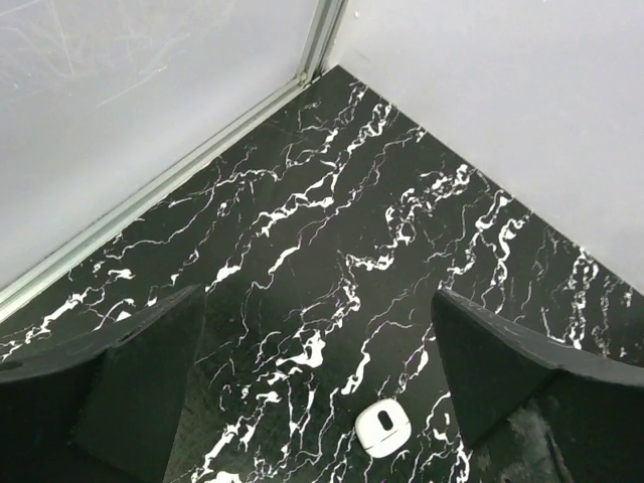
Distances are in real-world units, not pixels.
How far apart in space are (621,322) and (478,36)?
457 mm

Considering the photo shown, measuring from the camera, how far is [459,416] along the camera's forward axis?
0.121 m

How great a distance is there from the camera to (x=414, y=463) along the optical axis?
391 mm

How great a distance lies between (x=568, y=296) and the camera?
56.3 cm

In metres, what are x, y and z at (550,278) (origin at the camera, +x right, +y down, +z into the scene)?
(0.333, 0.048, 0.570)

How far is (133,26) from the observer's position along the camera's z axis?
0.311 meters

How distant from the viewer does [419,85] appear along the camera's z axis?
1.948ft

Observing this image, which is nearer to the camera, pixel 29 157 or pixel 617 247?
pixel 29 157

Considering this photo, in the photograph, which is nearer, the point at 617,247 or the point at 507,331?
the point at 507,331

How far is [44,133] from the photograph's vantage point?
1.005 ft

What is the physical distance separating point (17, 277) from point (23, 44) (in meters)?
0.210

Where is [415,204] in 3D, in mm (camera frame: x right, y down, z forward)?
(129, -57, 555)

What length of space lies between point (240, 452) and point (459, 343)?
300 millimetres

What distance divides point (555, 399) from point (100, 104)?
0.383 metres

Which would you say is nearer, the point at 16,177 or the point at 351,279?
the point at 16,177

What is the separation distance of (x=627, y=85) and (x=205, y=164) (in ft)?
1.657

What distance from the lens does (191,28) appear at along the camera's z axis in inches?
14.43

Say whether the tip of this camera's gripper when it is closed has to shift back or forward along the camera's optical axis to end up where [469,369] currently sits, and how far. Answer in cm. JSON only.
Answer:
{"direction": "back", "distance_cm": 3.6}

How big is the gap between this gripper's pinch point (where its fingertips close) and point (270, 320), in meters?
0.277

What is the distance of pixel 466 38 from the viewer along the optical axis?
0.512 metres

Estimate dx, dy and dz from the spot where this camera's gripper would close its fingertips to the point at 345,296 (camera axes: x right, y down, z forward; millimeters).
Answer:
(27, 40, 305)

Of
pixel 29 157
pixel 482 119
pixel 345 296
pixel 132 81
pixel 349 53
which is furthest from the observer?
pixel 349 53

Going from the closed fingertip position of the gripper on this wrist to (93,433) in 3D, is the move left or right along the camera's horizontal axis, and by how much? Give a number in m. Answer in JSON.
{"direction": "left", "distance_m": 0.044}

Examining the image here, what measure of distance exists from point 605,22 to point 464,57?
15.7 centimetres

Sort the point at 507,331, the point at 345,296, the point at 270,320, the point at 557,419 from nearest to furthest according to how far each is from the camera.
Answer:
1. the point at 557,419
2. the point at 507,331
3. the point at 270,320
4. the point at 345,296

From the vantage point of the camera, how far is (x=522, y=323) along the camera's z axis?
515 millimetres

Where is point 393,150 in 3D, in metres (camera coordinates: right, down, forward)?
(0.107, -0.143, 0.593)
